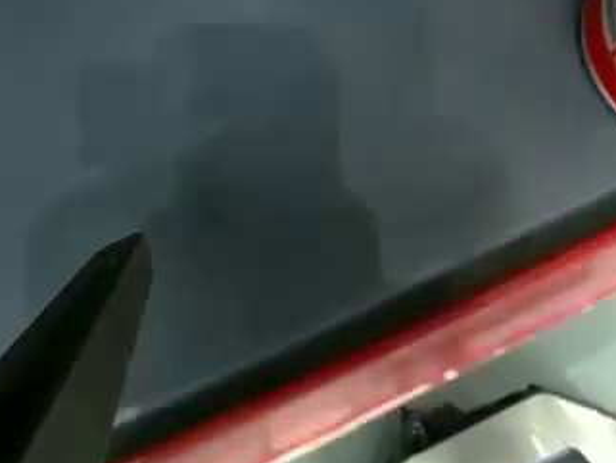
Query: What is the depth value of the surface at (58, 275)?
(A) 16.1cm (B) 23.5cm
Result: A
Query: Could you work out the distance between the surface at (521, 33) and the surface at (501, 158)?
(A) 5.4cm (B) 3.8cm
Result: B
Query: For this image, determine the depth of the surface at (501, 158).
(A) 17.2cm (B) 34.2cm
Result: A
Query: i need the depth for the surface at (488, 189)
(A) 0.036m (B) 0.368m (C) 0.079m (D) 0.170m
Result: D
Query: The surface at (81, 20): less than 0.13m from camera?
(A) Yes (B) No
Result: B
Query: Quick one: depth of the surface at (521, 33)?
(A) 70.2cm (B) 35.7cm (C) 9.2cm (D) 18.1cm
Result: D
